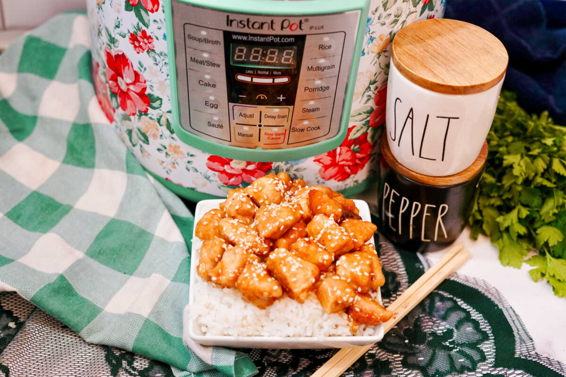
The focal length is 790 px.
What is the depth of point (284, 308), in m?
0.515
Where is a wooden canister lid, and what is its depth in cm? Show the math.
Pixel: (449, 56)
Edge pixels: (392, 48), (506, 66)
Size in the image = √((506 - 392)² + (66 - 48)²) = 115 px
Real size ≈ 7.7 cm
Distance = focal length × real size / size in the image = 790 × 7.7 / 115 = 52.9 cm
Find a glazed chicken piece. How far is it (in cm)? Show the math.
Pixel: (292, 273)
Edge pixels: (271, 251), (309, 290)
Size in the image = √((309 - 271)² + (290 - 251)²) = 54 px
Real size ≈ 3.4 cm
Distance = focal length × real size / size in the image = 790 × 3.4 / 54 = 49.7 cm
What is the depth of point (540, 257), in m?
0.606
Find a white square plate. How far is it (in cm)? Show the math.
Pixel: (270, 340)
Edge pixels: (192, 277), (380, 340)
Size in the image = √((380 - 192)² + (340 - 277)²) = 198 px
Real size ≈ 13.1 cm
Distance = focal length × real size / size in the image = 790 × 13.1 / 198 = 52.3 cm
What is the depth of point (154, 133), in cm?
59.2
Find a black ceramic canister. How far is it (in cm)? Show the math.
Pixel: (425, 203)
Edge pixels: (379, 212), (476, 192)
Size in the image = √((476 - 379)² + (212 - 192)²) = 99 px
Real size ≈ 7.3 cm
Distance = focal length × real size / size in the image = 790 × 7.3 / 99 = 58.3 cm
